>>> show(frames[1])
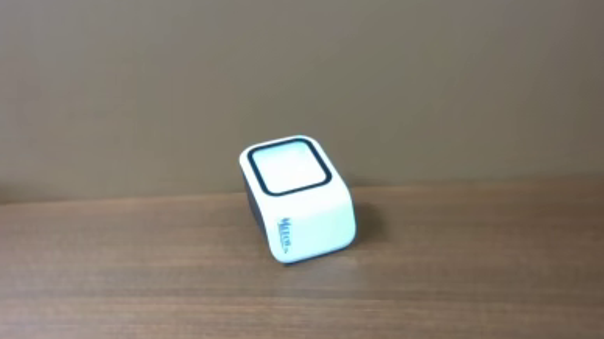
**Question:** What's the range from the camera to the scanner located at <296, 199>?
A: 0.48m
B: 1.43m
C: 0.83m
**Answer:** A

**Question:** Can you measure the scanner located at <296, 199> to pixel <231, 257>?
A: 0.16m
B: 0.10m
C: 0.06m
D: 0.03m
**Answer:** B

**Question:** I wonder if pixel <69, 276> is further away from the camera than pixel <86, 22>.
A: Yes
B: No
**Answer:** B

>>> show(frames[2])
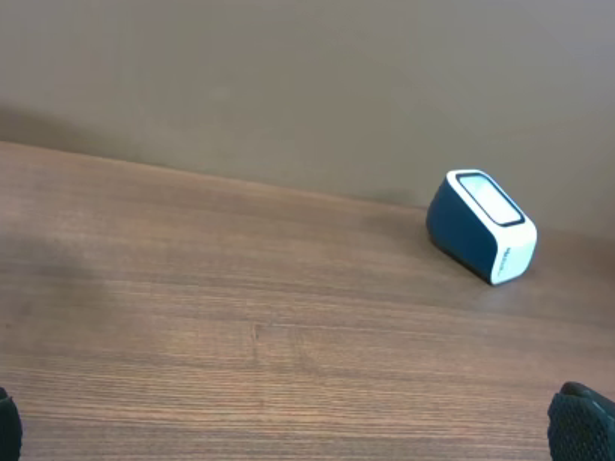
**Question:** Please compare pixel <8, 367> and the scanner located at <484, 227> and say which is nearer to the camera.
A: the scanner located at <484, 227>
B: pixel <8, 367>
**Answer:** B

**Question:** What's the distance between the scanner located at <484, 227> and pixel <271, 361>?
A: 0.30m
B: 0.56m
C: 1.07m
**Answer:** A

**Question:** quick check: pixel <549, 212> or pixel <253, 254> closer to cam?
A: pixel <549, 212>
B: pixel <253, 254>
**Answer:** B

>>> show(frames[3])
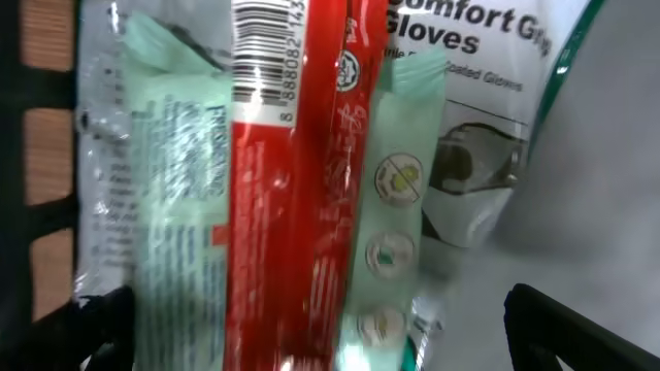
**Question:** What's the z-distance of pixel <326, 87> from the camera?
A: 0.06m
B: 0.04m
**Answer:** A

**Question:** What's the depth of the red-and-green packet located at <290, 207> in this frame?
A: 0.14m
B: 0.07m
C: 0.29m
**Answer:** B

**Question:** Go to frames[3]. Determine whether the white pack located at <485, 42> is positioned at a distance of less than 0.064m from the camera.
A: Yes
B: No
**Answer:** B

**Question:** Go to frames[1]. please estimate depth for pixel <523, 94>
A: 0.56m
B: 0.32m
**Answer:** A

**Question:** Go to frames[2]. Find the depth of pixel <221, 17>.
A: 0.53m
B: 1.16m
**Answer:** A

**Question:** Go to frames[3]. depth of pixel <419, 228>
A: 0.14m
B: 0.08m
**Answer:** B

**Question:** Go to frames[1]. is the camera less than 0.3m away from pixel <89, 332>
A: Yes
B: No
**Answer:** B

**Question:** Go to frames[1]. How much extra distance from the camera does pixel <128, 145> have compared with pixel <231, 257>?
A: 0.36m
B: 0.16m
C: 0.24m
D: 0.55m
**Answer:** B

